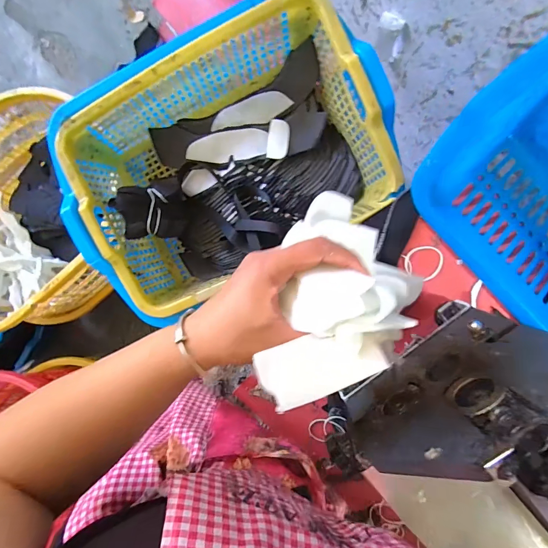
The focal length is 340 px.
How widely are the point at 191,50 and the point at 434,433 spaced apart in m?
0.60

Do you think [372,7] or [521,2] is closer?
[521,2]

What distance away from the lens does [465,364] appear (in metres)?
0.33

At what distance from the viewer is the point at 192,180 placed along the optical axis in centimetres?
64.6

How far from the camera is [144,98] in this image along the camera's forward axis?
0.58 meters

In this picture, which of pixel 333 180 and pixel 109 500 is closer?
pixel 109 500

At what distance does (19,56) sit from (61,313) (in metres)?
1.01

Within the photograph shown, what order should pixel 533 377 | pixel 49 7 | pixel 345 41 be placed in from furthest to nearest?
1. pixel 49 7
2. pixel 345 41
3. pixel 533 377

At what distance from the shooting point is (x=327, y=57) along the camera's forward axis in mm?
572

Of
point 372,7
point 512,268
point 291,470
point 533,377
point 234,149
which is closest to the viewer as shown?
point 533,377

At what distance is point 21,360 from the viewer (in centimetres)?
107.8

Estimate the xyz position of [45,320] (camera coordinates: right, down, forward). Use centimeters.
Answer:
(-62.3, 12.8, 89.4)

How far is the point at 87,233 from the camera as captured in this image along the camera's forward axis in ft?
1.82

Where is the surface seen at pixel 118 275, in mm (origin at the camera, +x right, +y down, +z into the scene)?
(-265, 4, 566)

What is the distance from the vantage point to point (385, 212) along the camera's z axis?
0.50 meters

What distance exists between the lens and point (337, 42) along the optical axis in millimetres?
527

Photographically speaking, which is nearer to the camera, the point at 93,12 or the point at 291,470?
the point at 291,470

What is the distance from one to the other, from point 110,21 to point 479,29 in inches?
45.93

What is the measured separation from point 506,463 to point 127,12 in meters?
1.51

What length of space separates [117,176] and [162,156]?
0.10m

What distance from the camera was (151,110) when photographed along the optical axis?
615 millimetres

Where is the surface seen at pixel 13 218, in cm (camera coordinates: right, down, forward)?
(-70.3, -14.9, 89.5)

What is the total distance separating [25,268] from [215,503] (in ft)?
3.05
